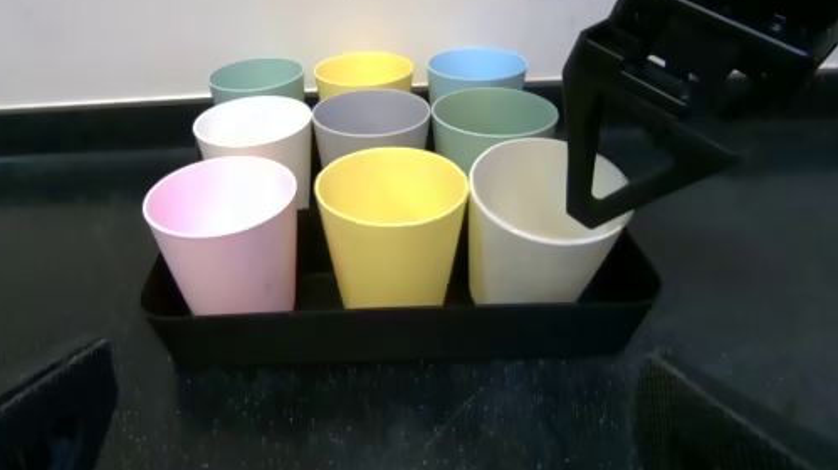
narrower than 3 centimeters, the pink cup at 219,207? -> nope
